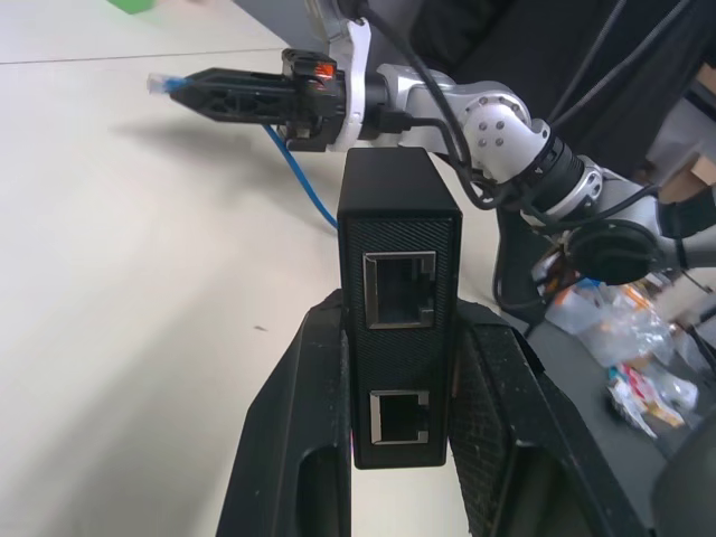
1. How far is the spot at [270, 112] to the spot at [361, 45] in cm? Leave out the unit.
7.4
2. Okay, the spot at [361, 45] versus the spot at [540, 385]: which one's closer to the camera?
spot at [540, 385]
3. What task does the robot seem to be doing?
Plugging a network cable into a box
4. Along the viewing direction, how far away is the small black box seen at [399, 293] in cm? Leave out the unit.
7.9
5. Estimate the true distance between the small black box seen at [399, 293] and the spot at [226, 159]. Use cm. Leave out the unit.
31.2
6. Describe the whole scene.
A black box with two square ports is held up close to the camera, above a pale tabletop. Behind it, a white and black robot arm reaches across the table with a blue cable at its gripper. Off to the right there is a dark grey floor with plastic bags and other clutter.
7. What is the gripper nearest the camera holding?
A black box with two ports
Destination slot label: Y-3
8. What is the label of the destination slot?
Y-3
